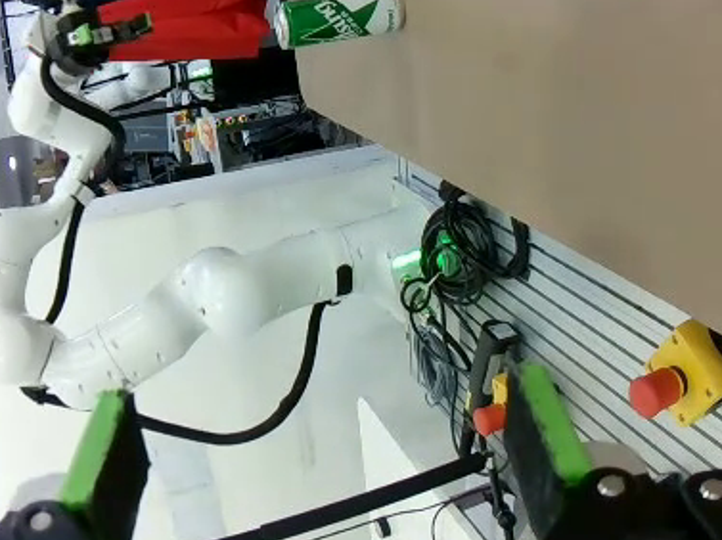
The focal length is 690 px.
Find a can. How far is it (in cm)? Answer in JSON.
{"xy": [366, 12], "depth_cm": 71.1}
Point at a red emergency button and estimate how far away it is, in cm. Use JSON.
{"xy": [655, 391], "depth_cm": 51.4}
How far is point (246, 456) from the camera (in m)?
2.156
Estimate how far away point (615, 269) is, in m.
0.482
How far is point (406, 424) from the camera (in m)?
1.263
